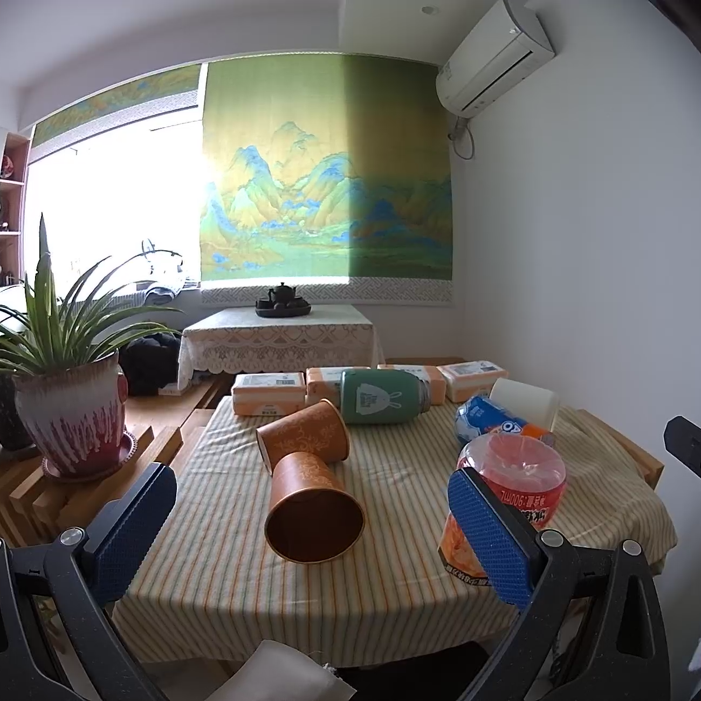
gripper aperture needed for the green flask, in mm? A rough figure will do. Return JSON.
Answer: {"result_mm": 75}
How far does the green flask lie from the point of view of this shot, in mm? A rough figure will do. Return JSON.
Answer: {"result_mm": 432}
